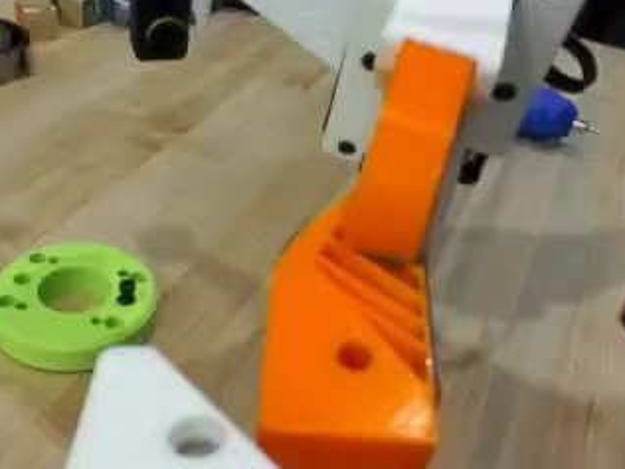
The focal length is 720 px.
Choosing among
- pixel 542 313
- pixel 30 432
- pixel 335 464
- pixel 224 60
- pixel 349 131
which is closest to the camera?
pixel 335 464

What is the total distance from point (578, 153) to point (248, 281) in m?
0.358

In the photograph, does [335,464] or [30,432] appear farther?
[30,432]

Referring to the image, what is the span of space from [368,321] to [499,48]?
81 millimetres

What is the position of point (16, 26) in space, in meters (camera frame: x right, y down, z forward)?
(-0.260, -0.182, 0.633)

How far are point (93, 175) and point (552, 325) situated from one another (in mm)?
325

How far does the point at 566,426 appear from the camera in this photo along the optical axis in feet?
1.246

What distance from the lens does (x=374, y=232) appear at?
177 mm

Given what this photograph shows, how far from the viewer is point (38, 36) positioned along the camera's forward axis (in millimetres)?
680

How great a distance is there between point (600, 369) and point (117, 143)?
37.2 cm

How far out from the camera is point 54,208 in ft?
1.541

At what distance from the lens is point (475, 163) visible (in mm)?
284

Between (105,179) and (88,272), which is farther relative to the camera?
(105,179)

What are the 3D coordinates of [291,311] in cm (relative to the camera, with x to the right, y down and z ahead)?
(-0.5, 1.7, 16.1)

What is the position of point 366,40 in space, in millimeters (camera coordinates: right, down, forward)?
(18, -64, 242)

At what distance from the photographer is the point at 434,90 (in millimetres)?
179

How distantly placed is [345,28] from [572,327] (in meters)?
0.265

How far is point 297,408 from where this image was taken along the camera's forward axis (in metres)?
0.145

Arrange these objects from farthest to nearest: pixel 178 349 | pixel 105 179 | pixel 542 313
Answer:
pixel 105 179 > pixel 542 313 > pixel 178 349

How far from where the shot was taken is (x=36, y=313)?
36.2 cm

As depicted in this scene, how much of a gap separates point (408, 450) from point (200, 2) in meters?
0.257

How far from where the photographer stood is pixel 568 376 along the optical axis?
410mm

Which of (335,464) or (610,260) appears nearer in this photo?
(335,464)
